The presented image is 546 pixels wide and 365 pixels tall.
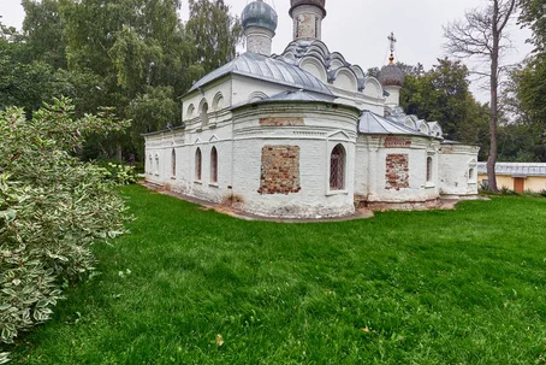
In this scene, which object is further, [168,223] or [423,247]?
[168,223]

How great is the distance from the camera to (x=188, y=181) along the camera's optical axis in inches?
567

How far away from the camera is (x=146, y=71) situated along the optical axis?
66.4 feet

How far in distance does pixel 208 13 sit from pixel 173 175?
15013 millimetres

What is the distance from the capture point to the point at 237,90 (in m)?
10.4

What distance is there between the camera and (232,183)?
10.4m

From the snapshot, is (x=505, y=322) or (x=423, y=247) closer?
(x=505, y=322)

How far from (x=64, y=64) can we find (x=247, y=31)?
17889 millimetres

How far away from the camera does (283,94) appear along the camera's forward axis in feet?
32.9

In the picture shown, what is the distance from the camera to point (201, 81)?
43.3ft

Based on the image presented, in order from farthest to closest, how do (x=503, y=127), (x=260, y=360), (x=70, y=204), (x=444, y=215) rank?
(x=503, y=127)
(x=444, y=215)
(x=70, y=204)
(x=260, y=360)

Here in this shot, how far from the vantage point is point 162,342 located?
10.1 feet

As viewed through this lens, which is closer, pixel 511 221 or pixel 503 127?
pixel 511 221

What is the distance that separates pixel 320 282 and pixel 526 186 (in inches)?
1143

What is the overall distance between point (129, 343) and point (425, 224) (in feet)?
24.8

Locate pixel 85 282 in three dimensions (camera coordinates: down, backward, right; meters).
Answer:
(1.30, -4.20, -2.45)

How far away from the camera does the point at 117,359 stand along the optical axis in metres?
2.87

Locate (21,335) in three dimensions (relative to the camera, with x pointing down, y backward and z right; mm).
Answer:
(1470, -3194, -2431)

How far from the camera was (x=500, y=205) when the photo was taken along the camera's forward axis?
39.4ft

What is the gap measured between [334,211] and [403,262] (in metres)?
4.09

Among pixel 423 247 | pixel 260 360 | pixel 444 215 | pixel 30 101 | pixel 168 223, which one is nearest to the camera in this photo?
pixel 260 360

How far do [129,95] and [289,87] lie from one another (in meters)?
14.4

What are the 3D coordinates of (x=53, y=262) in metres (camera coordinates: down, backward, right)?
(0.86, -3.52, -2.40)
